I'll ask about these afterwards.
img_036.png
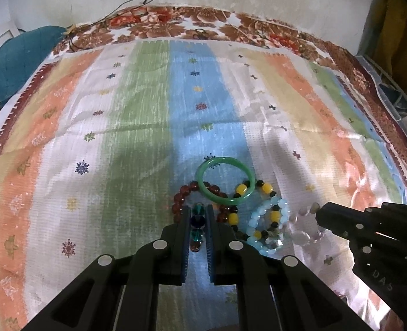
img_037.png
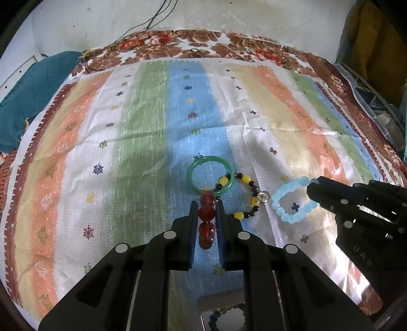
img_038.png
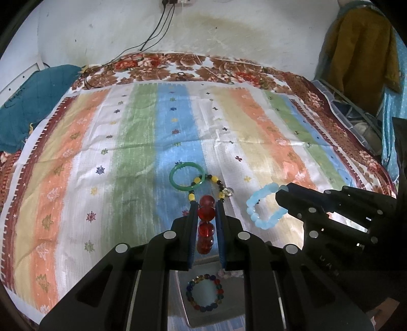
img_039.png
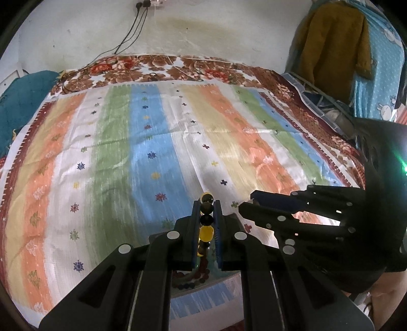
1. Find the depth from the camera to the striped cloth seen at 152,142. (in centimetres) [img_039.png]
38.1 centimetres
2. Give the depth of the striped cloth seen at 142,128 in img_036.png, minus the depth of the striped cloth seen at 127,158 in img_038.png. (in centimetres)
-6.9 centimetres
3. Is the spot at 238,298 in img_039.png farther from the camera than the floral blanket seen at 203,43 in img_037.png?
no
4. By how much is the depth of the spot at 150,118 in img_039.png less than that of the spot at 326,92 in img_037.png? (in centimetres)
10.5 centimetres
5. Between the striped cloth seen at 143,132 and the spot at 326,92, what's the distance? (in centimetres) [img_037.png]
84.5 centimetres
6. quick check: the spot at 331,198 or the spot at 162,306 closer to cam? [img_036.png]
the spot at 162,306
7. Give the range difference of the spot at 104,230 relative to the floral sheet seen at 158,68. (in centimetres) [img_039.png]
-48.7 centimetres
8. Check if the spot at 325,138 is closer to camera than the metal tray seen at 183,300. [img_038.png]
no
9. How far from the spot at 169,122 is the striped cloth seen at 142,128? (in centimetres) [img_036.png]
4.4 centimetres
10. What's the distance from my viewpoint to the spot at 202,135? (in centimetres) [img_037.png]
28.7 centimetres
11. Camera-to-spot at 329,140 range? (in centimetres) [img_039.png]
68.1 centimetres
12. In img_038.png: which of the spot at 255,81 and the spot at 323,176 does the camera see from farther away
the spot at 255,81
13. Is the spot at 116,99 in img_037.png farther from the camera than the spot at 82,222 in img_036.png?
yes
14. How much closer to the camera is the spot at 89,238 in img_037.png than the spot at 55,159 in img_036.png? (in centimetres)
4.1 centimetres
